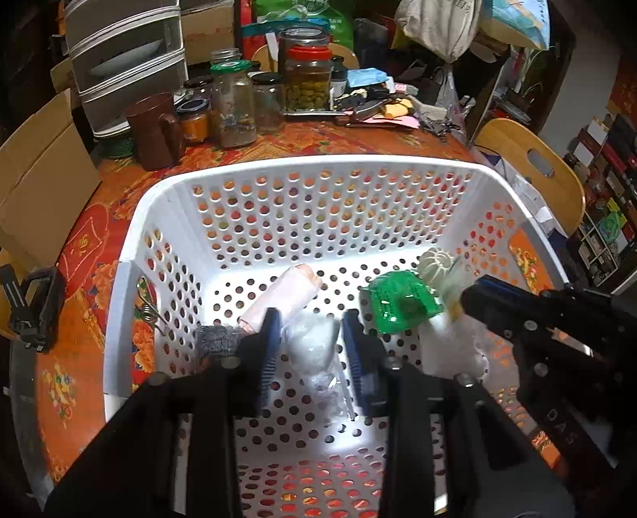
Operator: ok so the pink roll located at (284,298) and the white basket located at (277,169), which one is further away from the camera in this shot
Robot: the pink roll
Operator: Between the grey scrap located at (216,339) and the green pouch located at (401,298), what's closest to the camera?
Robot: the grey scrap
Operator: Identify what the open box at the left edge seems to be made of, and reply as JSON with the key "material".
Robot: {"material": "cardboard"}
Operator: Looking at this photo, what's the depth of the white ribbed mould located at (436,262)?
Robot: approx. 8.9 in
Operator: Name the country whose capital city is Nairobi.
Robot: Nairobi is the capital of Kenya.
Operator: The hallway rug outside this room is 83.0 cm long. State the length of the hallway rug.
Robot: 83.0 cm
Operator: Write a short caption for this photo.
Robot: Gripper over a cluttered table
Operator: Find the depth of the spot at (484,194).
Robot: approx. 7.8 in
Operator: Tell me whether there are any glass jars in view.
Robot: Yes, several glass jars stand at the back of the table.
